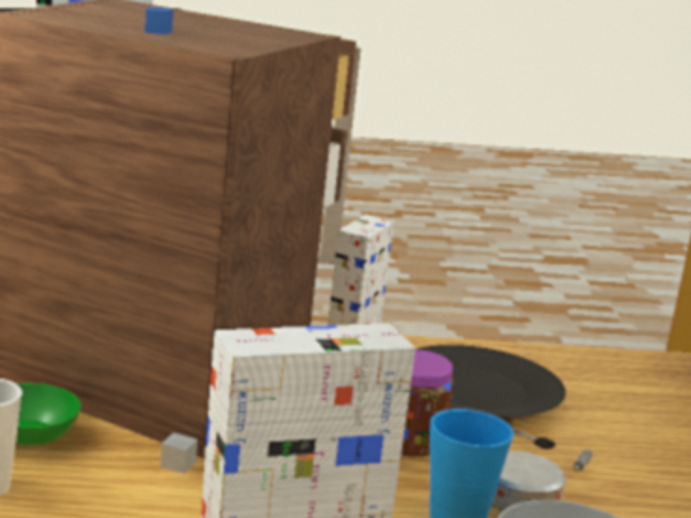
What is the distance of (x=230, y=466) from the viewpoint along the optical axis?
1156 millimetres

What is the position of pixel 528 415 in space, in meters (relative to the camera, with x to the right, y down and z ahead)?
(0.214, 0.185, 1.561)

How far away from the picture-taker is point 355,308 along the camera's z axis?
1682 mm

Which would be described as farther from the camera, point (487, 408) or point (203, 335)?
point (487, 408)

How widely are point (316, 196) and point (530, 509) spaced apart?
42.2 centimetres

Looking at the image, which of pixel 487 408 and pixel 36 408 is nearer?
pixel 36 408

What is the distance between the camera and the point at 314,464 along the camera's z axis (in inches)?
46.73

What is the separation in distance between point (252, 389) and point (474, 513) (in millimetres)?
306

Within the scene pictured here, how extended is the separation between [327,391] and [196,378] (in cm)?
25.8

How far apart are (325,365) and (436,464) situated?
0.709 ft

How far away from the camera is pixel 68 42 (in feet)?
4.43

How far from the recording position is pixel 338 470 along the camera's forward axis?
47.18 inches

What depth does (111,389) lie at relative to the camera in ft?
4.73

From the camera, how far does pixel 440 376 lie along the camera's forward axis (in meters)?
1.44

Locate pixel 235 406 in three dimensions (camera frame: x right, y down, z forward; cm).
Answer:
(-9.6, 12.9, 113.7)

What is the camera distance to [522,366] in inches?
67.30

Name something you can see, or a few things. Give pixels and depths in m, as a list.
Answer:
- box (303, 445): 1.176 m

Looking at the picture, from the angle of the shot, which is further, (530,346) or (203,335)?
(530,346)
